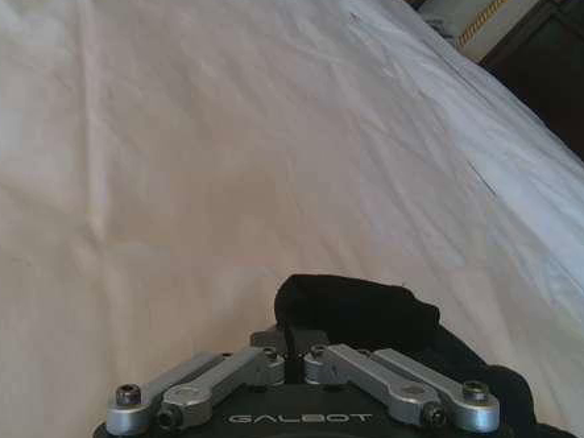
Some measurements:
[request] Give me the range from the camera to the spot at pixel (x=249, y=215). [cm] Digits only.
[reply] 35.0
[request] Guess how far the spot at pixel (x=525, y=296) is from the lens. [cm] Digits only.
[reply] 65.8
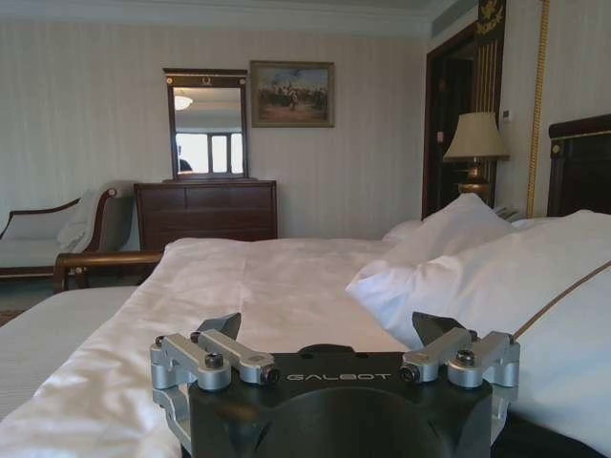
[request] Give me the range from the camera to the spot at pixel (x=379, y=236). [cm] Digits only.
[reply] 392.5
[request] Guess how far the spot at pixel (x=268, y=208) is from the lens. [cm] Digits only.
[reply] 322.3
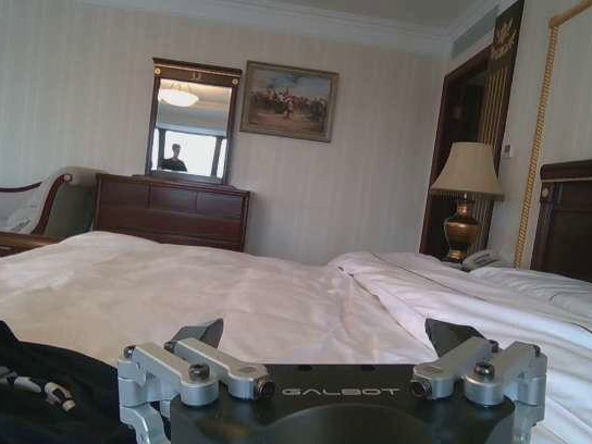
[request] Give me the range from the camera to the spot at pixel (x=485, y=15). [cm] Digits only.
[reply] 308.4
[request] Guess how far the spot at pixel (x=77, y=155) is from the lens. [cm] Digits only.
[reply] 364.5
